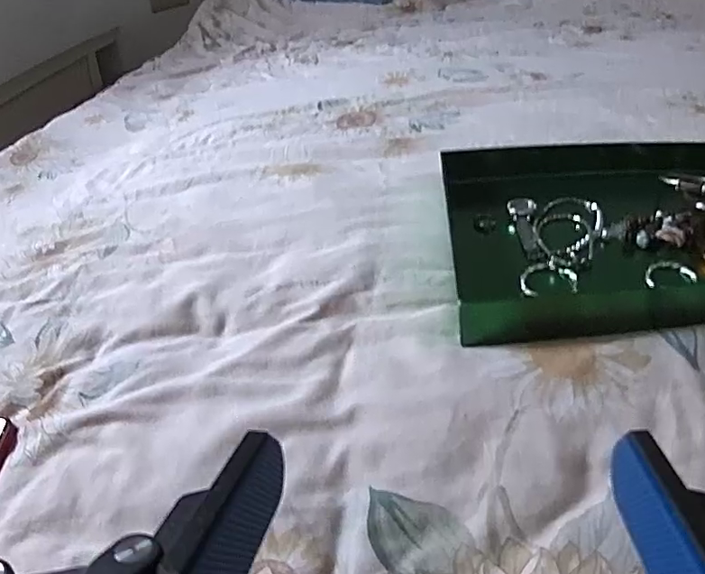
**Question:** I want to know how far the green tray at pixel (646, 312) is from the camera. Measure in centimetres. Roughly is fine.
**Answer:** 30

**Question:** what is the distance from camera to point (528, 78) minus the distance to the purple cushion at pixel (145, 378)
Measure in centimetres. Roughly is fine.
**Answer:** Can't see any purple cushion.

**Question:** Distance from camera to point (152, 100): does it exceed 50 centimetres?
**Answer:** Yep.

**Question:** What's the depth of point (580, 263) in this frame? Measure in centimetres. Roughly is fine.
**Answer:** 37

